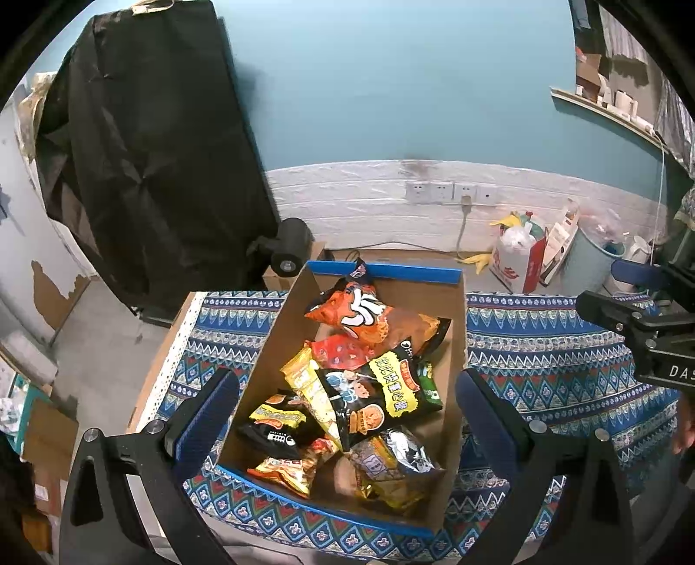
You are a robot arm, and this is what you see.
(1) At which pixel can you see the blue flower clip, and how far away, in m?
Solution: I can't tell, because I don't see any blue flower clip.
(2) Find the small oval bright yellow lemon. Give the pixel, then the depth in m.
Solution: The camera can't see the small oval bright yellow lemon from here.
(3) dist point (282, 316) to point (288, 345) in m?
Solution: Around 0.045 metres, point to point.
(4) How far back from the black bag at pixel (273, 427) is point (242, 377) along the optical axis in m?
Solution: Point (242, 377) sits 0.179 metres further back.
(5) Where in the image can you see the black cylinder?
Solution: (288, 247)
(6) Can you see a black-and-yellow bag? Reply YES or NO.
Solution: YES
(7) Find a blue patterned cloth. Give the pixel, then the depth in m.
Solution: (542, 347), 0.349 metres
